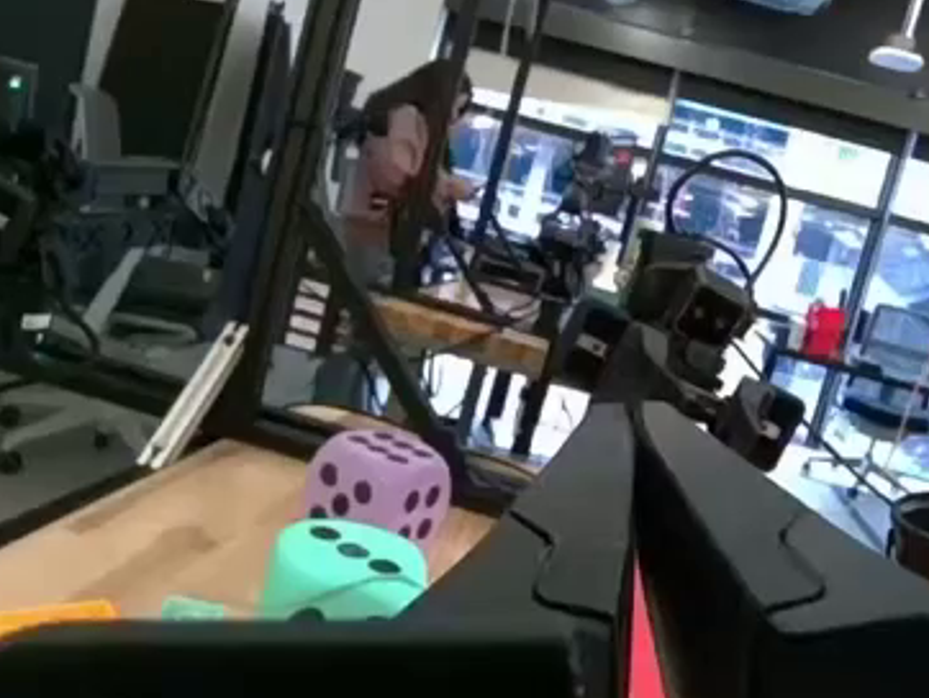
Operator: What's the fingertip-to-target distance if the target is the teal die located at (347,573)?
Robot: The straight-line distance between the gripper tips and the teal die located at (347,573) is 0.347 m.
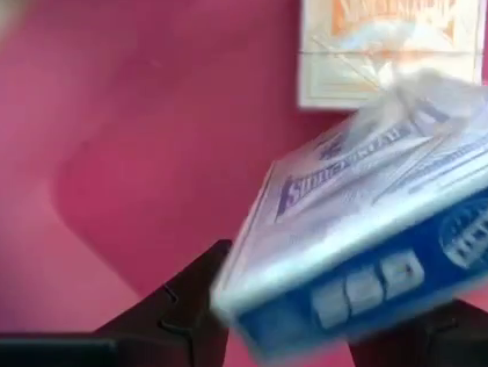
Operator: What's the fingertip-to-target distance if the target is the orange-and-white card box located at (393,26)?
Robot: The straight-line distance between the gripper tips and the orange-and-white card box located at (393,26) is 0.091 m.
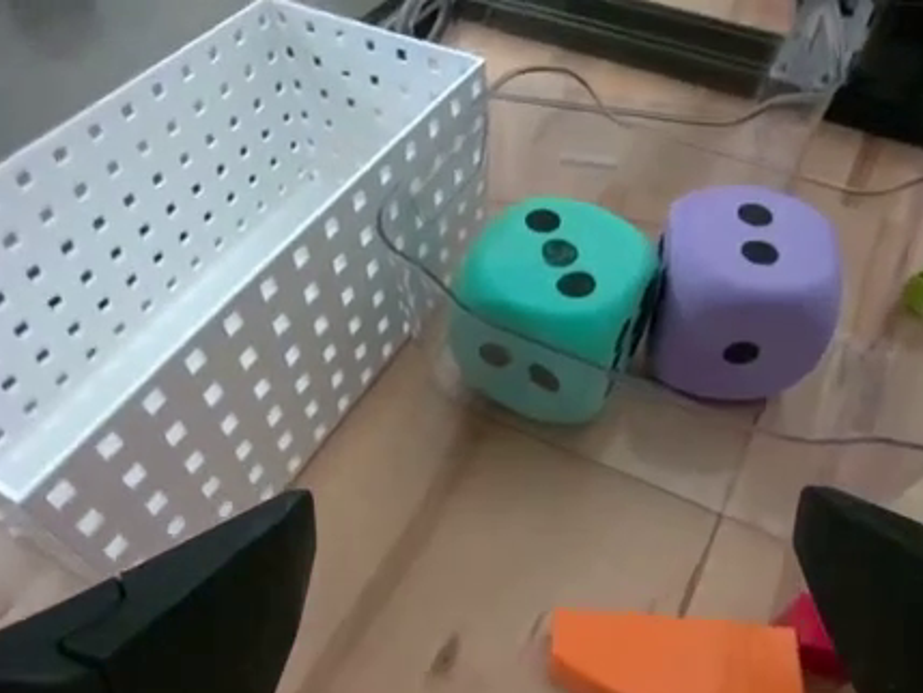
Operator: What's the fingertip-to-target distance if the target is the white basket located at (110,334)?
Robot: The straight-line distance between the gripper tips and the white basket located at (110,334) is 0.345 m.
